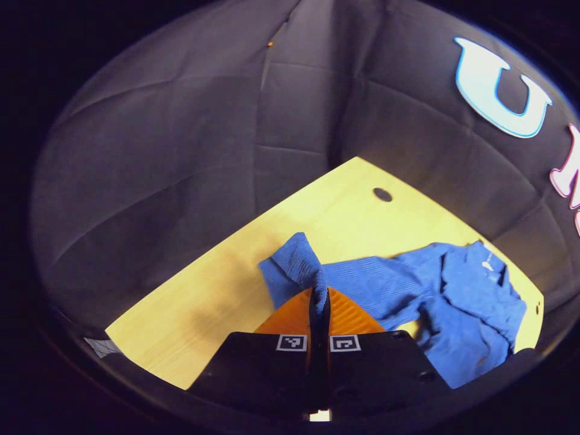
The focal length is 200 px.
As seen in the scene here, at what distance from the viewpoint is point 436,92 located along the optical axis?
0.895 ft

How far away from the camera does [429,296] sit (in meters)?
0.227

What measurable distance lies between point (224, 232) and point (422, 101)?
0.854 meters

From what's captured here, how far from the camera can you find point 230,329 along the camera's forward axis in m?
0.183

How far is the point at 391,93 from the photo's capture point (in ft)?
1.193

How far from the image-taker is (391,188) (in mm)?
474

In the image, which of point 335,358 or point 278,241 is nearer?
point 335,358

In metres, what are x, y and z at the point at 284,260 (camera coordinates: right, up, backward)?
(-0.008, -0.058, -0.228)

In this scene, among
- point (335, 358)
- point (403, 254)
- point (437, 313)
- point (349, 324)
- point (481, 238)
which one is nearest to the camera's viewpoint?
point (335, 358)

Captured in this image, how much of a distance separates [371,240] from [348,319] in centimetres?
25.9

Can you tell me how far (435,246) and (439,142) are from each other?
0.316 metres

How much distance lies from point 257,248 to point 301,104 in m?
0.526

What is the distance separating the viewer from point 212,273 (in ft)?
0.772

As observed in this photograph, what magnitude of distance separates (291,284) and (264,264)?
5.0cm

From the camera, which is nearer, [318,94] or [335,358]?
[335,358]

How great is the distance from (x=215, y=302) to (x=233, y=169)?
1.762 feet

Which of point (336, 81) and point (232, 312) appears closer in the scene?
point (232, 312)

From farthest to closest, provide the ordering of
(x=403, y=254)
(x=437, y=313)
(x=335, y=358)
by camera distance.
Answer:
(x=403, y=254) → (x=437, y=313) → (x=335, y=358)

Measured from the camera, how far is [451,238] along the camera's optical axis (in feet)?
1.161

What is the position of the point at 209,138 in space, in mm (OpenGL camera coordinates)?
(-247, 261, -496)

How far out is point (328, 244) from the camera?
0.995 ft

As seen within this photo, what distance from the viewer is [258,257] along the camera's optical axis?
26.7cm

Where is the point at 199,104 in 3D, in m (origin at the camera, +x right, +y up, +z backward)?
(-0.260, 0.340, -0.397)
